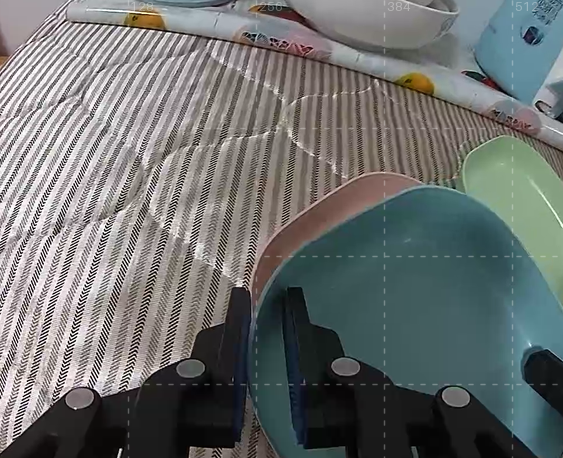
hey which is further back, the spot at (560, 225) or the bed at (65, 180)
the spot at (560, 225)
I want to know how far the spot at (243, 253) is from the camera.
18.8 centimeters
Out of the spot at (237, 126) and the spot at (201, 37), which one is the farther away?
the spot at (201, 37)
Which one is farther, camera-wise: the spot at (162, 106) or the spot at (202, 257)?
the spot at (162, 106)
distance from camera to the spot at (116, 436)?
6.5 centimeters
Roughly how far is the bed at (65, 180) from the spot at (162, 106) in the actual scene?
8.4 centimeters
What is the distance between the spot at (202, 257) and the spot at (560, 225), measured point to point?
29.5 centimeters
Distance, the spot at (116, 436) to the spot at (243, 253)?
12.9 centimeters
